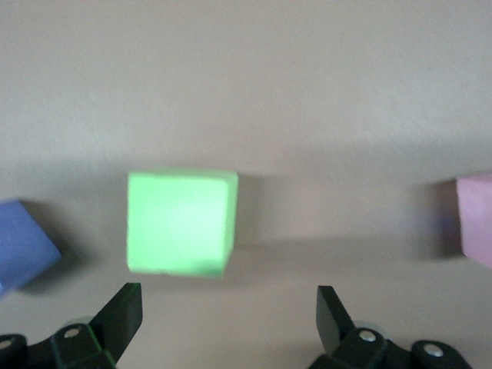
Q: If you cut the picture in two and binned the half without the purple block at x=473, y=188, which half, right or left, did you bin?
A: Left.
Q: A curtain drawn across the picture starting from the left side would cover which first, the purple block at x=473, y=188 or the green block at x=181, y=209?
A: The green block.
